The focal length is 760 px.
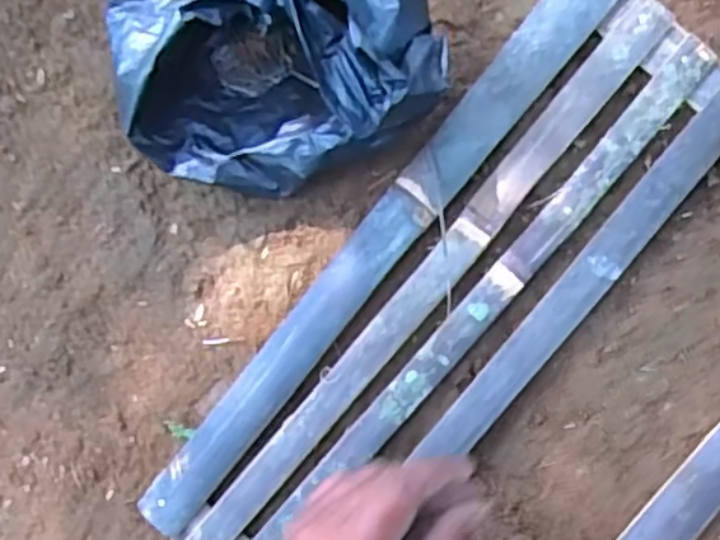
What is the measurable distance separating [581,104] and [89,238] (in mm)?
349

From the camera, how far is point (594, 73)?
482mm

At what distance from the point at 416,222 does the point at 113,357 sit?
23.9 centimetres

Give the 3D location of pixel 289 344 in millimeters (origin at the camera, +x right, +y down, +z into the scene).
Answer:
(-43, 52, 513)

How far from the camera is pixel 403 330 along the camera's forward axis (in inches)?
19.56

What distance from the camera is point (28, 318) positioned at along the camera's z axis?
1.943 feet

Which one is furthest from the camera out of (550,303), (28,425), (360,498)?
(28,425)

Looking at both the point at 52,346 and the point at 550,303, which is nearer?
the point at 550,303

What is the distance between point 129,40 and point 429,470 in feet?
1.019

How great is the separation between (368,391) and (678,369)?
204mm

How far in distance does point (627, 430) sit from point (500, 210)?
0.539 feet

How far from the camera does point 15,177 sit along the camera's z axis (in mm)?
604

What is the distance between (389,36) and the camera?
1.386 ft

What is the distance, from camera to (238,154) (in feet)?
1.667

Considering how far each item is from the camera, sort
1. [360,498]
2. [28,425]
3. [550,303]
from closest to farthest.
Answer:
[360,498] → [550,303] → [28,425]

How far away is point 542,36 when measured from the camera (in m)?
0.487

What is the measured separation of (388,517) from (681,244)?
0.269 metres

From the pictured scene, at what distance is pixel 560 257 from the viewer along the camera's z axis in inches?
19.23

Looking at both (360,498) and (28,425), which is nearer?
(360,498)

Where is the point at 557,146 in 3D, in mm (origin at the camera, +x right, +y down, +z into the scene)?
(127, -76, 484)

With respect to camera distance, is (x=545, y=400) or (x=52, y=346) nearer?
(x=545, y=400)

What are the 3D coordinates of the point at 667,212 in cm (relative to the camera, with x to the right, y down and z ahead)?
(19.3, -3.6, 46.0)

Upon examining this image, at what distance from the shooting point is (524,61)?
49.0cm
